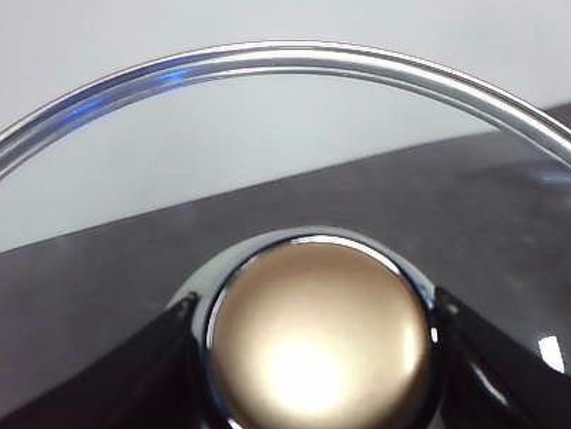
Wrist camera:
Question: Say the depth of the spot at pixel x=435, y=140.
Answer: about 103.6cm

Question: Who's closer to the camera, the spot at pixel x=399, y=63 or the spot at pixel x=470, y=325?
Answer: the spot at pixel x=470, y=325

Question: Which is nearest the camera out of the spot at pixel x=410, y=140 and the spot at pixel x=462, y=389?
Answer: the spot at pixel x=462, y=389

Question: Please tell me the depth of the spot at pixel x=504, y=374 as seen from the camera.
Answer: about 9.5cm

